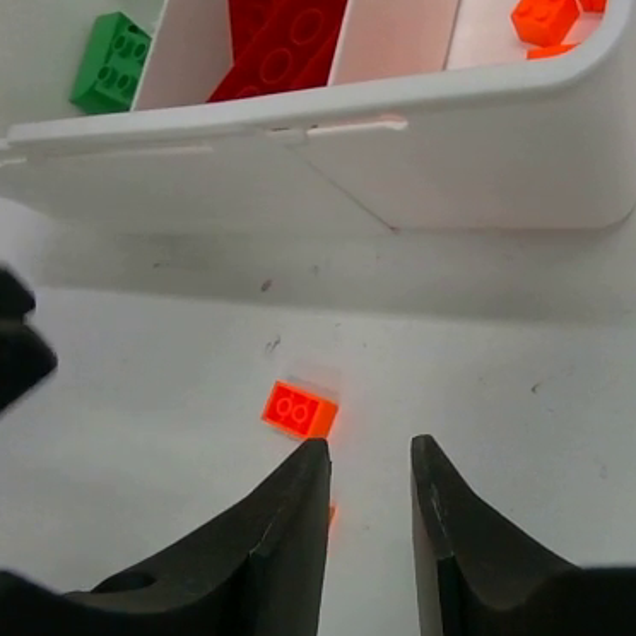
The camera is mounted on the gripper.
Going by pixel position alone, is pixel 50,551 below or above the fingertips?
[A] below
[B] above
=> [A]
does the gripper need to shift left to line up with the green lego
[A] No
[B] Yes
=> [B]
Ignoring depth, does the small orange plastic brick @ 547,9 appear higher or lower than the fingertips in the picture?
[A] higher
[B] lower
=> [A]
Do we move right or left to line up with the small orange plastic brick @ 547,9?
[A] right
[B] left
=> [A]
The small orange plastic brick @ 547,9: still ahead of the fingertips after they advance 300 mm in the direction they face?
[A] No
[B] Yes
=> [A]
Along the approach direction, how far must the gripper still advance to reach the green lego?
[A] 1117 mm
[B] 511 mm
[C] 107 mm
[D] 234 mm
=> [D]
